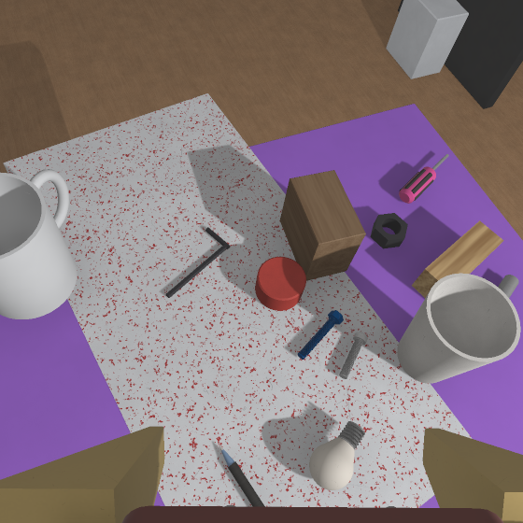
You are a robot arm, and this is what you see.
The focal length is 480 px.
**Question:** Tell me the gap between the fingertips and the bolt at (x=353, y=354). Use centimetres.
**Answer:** 28.2

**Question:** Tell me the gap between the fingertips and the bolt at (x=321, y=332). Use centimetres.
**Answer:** 28.3

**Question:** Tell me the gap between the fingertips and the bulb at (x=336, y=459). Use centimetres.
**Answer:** 22.7

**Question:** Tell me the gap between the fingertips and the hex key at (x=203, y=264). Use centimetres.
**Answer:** 32.0

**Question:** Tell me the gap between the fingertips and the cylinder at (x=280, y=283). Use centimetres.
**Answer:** 28.5

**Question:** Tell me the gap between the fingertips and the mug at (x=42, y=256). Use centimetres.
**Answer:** 28.9

